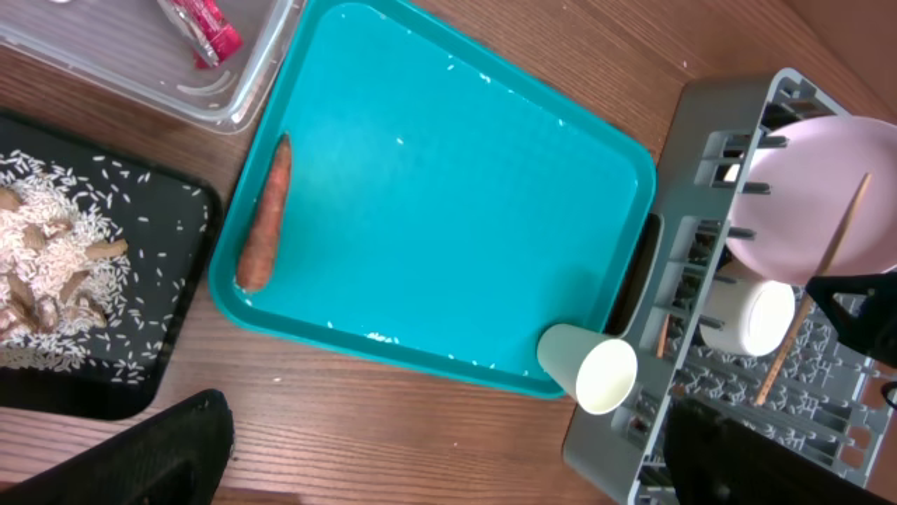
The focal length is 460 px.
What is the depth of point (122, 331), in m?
0.347
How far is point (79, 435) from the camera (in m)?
0.351
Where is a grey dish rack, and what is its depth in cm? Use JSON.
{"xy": [733, 110], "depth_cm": 47.6}
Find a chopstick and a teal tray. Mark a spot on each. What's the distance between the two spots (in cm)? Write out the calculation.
Chopstick: pixel (833, 247), depth: about 46.4 cm
Teal tray: pixel (471, 191), depth: about 44.6 cm
Gap in the image plane: about 37.8 cm
Depth gap = 46.4 - 44.6 = 1.8 cm
Straight-line distance = sqrt(gap in the image plane^2 + depth gap^2) = sqrt(37.8^2 + 1.8^2) = 37.8 cm
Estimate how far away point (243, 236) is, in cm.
36.0
